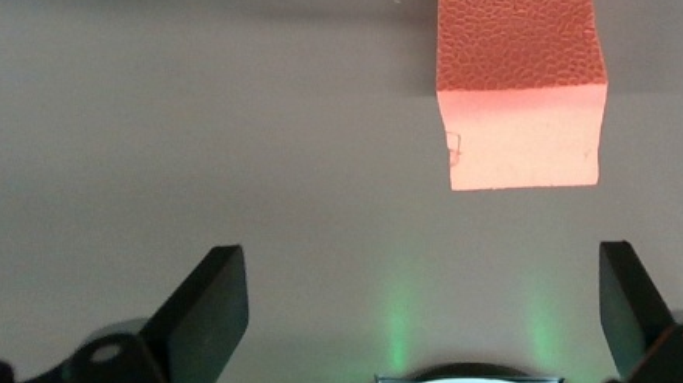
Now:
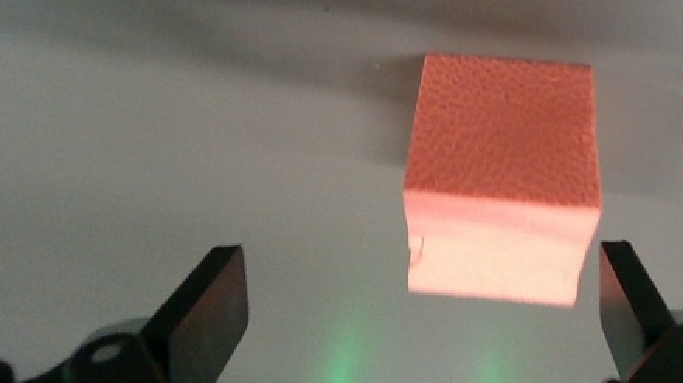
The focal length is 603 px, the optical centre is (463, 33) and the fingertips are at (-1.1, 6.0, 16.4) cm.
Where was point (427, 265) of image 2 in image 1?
[466, 163]
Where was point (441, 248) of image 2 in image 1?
[476, 145]
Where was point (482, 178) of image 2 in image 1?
[503, 74]
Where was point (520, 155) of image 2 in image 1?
[533, 52]
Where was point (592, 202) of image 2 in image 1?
[599, 80]
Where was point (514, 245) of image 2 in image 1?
[538, 131]
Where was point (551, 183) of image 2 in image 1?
[562, 70]
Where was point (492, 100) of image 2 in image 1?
[503, 12]
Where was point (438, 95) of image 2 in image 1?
[455, 14]
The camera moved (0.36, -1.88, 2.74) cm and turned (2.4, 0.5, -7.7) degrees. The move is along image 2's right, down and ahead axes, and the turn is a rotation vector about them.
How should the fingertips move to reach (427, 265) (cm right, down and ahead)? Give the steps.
In image 1: (466, 163)
Lens distortion: small
Without the rotation = (466, 163) rotated by (-2.4, -0.5, 7.7) degrees = (441, 188)
Disparity in y = 188 - 265 = -77 px
Pixels from centre = 188 - 33 = 155 px
Depth = (focal length × move down - pixels from centre × move ahead) / disparity = (603 × (-1.88) - 155 × 2.74) / (-77) = (-1133.64 - 424.7) / (-77) = -1558.34 / (-77) = 20.2 cm
Right of the camera = (x - centre x) × depth / focal length = (427 - 463) × 20.2 / 603 = -1.2 cm
Down from the camera = (y - centre y) × depth / focal length = (265 - 33) × 20.2 / 603 = 7.8 cm
From the fingertips = (right, down, depth) - fingertips = (-1.2, 7.8, 20.2) - (-1.1, 6.0, 16.4) = (-0.1, 1.8, 3.8) cm
If I closed now, would that point be between the fingertips? no
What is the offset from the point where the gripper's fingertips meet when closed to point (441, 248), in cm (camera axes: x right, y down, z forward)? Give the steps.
In image 1: (476, 145)
Lens distortion: small
Without the rotation = (476, 145) rotated by (-2.4, -0.5, 7.7) degrees = (454, 172)
Disparity in y = 172 - 248 = -76 px
Pixels from centre = 172 - 33 = 139 px
Depth = (focal length × move down - pixels from centre × move ahead) / disparity = (603 × (-1.88) - 139 × 2.74) / (-76) = (-1133.64 - 380.86) / (-76) = -1514.5 / (-76) = 19.9 cm
Right of the camera = (x - centre x) × depth / focal length = (441 - 463) × 19.9 / 603 = -0.7 cm
Down from the camera = (y - centre y) × depth / focal length = (248 - 33) × 19.9 / 603 = 7.1 cm
From the fingertips = (right, down, depth) - fingertips = (-0.7, 7.1, 19.9) - (-1.1, 6.0, 16.4) = (0.4, 1.1, 3.5) cm
If I closed now, would that point be between the fingertips? no
